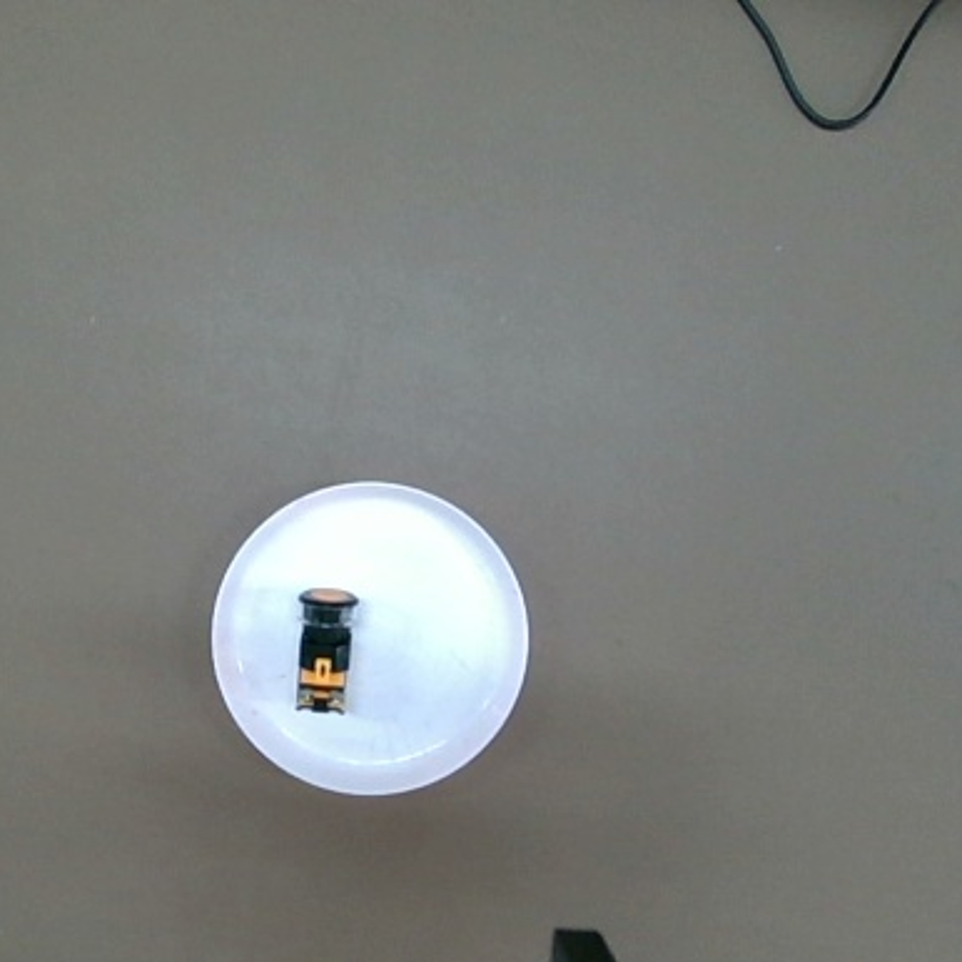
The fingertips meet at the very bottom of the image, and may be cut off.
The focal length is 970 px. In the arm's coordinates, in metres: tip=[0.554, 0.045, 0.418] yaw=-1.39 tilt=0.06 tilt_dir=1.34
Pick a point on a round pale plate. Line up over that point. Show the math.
Round pale plate: pixel (442, 616)
Where the gripper would land: (356, 637)
Error right in the image ≈ 0.052 m
Error up in the image ≈ 0.012 m
Image right, in the arm's axes = (cos(yaw), sin(yaw)) = (cos(-1.39), sin(-1.39)) = (0.180, -0.984)
Image up, in the arm's axes = (-sin(yaw), cos(yaw)) = (0.984, 0.180)
Move = error right × image right + error up × image up = 0.052 × (0.180, -0.984) + 0.012 × (0.984, 0.180) = (0.021, -0.049) m
Goal = tip + move = (0.554, 0.045) + (0.021, -0.049) = (0.575, -0.004) m
Distance to move = √(0.021² + (-0.049)²) = 0.053 m
Lined up before moving (within 0.02 m)? 0.053 ≥ 0.02, so no
